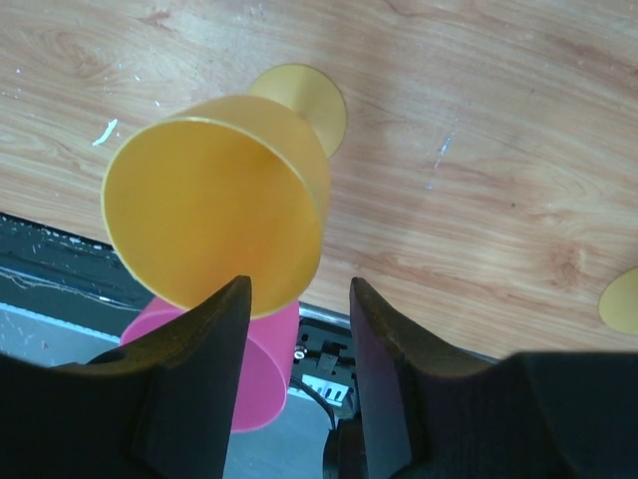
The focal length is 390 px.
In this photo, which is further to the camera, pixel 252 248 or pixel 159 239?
pixel 252 248

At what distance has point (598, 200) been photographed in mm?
282

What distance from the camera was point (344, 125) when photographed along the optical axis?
0.909 feet

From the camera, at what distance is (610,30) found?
0.752 feet

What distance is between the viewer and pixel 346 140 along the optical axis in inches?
11.18

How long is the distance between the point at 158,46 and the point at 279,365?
23.1 centimetres

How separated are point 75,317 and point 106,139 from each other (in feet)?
0.73

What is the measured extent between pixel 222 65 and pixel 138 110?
7.8cm

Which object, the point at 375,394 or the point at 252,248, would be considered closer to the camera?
the point at 375,394

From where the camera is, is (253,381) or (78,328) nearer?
(253,381)

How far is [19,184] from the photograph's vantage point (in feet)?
1.12

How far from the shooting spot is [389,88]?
0.859 ft

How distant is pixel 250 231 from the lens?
0.662 ft

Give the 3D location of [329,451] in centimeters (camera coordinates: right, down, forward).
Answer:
(1.0, 16.4, 29.4)

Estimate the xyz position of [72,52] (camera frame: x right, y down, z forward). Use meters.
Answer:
(-0.176, -0.133, 0.277)

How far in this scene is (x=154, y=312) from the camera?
171 millimetres

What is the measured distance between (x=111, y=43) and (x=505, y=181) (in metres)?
0.30

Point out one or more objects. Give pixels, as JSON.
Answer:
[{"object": "yellow glass", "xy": [214, 225]}, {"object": "pink glass", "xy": [254, 359]}]
